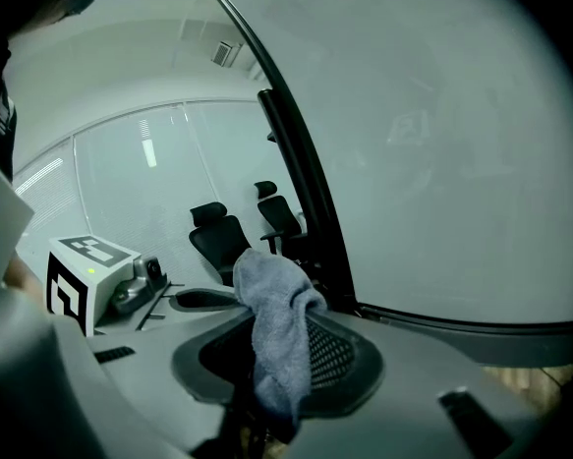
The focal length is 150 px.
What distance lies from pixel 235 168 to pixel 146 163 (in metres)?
0.822

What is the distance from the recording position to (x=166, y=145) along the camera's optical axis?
0.975m

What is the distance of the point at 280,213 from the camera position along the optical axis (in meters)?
1.551

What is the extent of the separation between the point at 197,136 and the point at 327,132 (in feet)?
5.127

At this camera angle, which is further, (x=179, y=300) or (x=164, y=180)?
(x=164, y=180)

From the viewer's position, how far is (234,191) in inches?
54.49

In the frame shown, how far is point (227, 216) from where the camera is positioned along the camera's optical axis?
127.6 centimetres

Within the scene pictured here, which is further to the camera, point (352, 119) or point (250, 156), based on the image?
point (250, 156)

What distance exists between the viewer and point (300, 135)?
151 mm

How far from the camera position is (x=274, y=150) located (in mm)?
1726

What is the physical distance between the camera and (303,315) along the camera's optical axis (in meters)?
0.081

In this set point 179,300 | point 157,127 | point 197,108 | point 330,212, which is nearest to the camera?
point 179,300

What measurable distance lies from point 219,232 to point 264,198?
2.124 feet

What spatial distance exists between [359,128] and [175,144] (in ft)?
5.063

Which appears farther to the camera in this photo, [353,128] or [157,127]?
[157,127]

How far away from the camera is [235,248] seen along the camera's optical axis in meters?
1.214

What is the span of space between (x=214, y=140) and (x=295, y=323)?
1.679 m

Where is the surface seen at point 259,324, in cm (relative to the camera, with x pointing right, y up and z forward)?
(-1.5, -5.7, 7.7)

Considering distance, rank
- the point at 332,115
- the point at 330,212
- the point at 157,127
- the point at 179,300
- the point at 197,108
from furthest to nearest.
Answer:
the point at 197,108
the point at 157,127
the point at 330,212
the point at 332,115
the point at 179,300

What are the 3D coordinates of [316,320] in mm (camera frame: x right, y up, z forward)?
(18, -52, 75)

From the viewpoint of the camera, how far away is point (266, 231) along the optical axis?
5.260ft

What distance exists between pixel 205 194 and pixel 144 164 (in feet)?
1.965

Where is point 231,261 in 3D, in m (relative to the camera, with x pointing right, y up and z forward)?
(-0.449, -0.266, 1.142)
